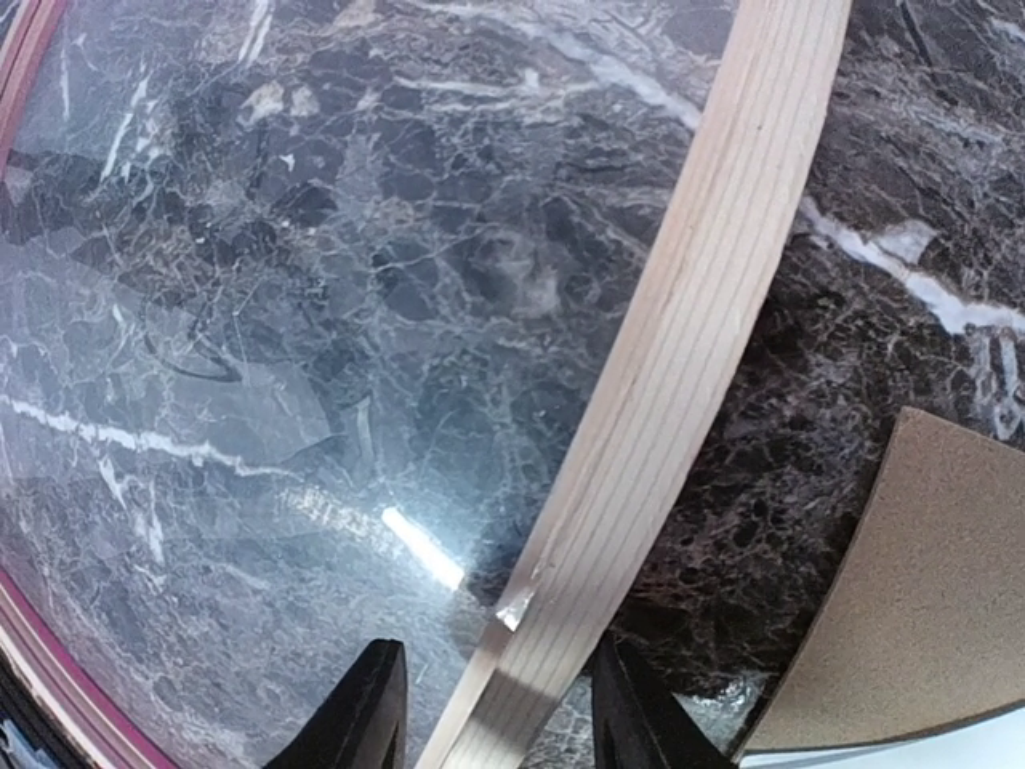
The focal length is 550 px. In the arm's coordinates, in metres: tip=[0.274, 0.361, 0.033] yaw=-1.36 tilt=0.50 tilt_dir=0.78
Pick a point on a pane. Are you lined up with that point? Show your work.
Pane: at (325, 244)
Going straight down, the gripper lands at: (500, 662)
Gap right in the image: about -0.047 m
Gap up in the image: about 0.084 m
Image right, in the arm's axes = (cos(yaw), sin(yaw)) = (cos(-1.36), sin(-1.36)) = (0.209, -0.978)
Image up, in the arm's axes = (-sin(yaw), cos(yaw)) = (0.978, 0.209)
Move = gap right * image right + gap up * image up = -0.047 * (0.209, -0.978) + 0.084 * (0.978, 0.209) = (0.072, 0.064) m
New position = tip + move = (0.274, 0.361) + (0.072, 0.064) = (0.346, 0.425) m
Length of the move = sqrt(0.072^2 + 0.064^2) = 0.096 m
Lined up (within 0.02 m)? 0.096 >= 0.02, so no
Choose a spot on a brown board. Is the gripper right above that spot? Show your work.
Brown board: at (913, 649)
Going straight down, the gripper lands at: (500, 662)
Gap right in the image: about 0.086 m
Gap up in the image: about -0.004 m
Image right, in the arm's axes = (cos(yaw), sin(yaw)) = (cos(-1.36), sin(-1.36)) = (0.209, -0.978)
Image up, in the arm's axes = (-sin(yaw), cos(yaw)) = (0.978, 0.209)
Move = gap right * image right + gap up * image up = 0.086 * (0.209, -0.978) + (-0.004) * (0.978, 0.209) = (0.014, -0.085) m
New position = tip + move = (0.274, 0.361) + (0.014, -0.085) = (0.288, 0.276) m
Length of the move = sqrt(0.014^2 + (-0.085)^2) = 0.086 m
Lined up (within 0.02 m)? 0.086 >= 0.02, so no
